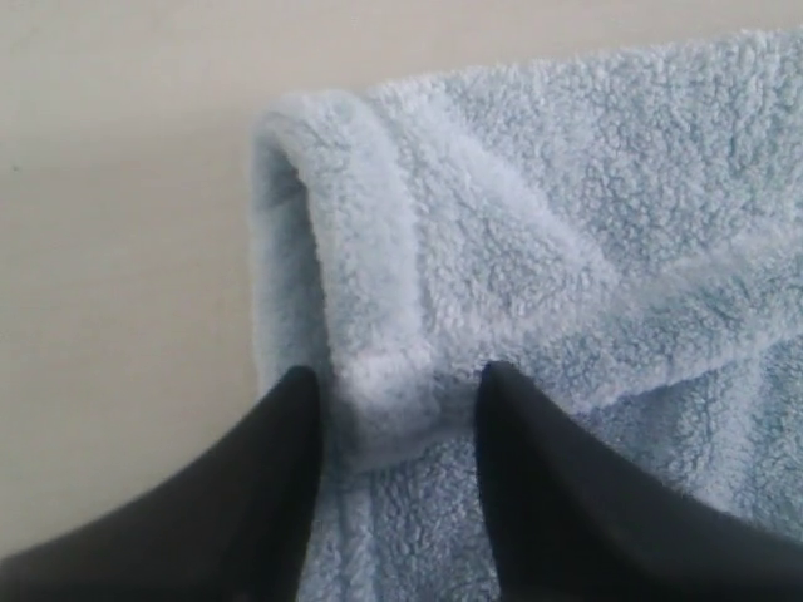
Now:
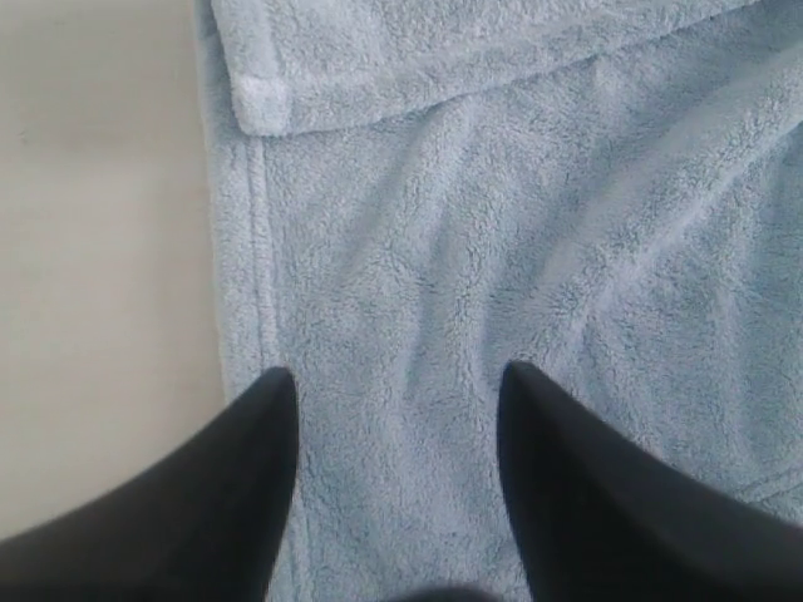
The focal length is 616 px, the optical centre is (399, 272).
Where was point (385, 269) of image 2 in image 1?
out of view
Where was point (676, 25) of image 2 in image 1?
out of view
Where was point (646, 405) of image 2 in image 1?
out of view
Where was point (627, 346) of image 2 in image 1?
out of view
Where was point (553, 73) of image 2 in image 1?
out of view
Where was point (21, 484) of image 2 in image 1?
out of view
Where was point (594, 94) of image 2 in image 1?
out of view
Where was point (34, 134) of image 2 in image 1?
out of view
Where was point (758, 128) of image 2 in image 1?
out of view
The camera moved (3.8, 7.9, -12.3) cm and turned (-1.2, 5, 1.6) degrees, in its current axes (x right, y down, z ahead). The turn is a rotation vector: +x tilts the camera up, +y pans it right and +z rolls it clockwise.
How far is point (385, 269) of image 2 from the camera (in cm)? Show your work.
Match in image 1: out of view, so can't triangulate
Depth ~ 24.8 cm
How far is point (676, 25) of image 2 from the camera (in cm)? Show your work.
Match in image 1: out of view, so can't triangulate
Depth ~ 30.9 cm
